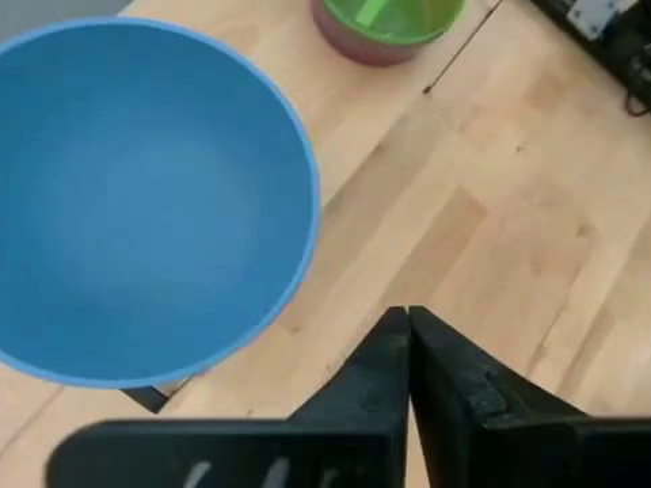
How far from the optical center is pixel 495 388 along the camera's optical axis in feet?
0.204

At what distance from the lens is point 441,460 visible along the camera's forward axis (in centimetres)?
7.6

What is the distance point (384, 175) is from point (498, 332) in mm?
222

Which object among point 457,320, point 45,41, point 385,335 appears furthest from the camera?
point 457,320

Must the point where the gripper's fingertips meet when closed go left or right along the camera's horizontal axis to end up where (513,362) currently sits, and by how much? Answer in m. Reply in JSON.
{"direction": "right", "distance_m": 0.193}

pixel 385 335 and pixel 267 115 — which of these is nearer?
pixel 385 335

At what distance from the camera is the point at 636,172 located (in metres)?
0.552

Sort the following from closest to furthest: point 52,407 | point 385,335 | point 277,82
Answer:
point 385,335, point 277,82, point 52,407

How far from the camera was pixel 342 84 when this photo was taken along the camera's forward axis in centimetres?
33.8

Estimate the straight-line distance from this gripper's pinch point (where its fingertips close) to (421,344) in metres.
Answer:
0.023

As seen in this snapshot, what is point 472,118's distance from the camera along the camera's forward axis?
1.716 ft

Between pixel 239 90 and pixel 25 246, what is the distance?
12.0 cm

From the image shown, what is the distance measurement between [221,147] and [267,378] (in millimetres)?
274

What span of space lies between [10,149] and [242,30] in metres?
0.186

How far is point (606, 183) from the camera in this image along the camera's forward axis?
1.776ft

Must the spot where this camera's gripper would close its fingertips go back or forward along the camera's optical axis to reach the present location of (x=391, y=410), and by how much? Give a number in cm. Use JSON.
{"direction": "back", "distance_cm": 4.9}

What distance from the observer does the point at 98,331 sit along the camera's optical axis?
202 mm

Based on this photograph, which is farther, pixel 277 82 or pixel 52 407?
pixel 52 407

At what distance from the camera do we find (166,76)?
0.217 m

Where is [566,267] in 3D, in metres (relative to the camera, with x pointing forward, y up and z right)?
(0.511, -0.029, 0.296)

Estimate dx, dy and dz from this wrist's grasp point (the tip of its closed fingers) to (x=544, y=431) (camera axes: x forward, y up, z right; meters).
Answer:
(-0.069, 0.002, -0.001)

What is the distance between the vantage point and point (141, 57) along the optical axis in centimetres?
21.0

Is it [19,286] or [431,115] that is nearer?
[19,286]

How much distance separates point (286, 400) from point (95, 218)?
0.275 meters

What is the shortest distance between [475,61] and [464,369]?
55.7 cm

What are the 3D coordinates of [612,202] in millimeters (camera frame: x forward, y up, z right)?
(538, 55, 377)

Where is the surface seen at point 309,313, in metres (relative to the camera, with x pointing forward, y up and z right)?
(0.454, -0.071, -0.015)
